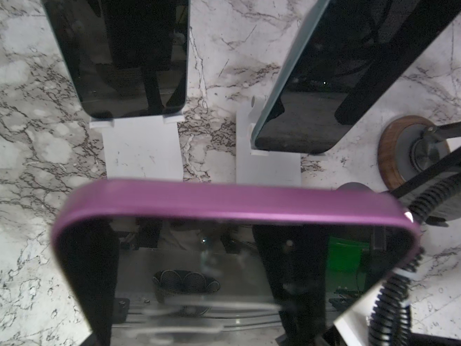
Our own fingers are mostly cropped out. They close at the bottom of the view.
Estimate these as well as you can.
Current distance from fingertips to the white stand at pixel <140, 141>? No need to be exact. It's 157 millimeters.
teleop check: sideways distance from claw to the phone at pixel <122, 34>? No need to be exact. 40 millimeters to the left.
